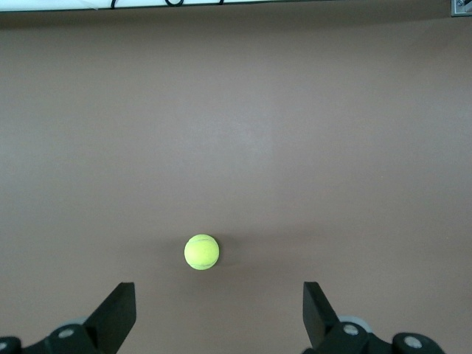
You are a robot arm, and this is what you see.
Prompt: Before I pick it up, is the tennis ball @ (202, 250) wider than 110 millimetres?
(A) Yes
(B) No
Response: B

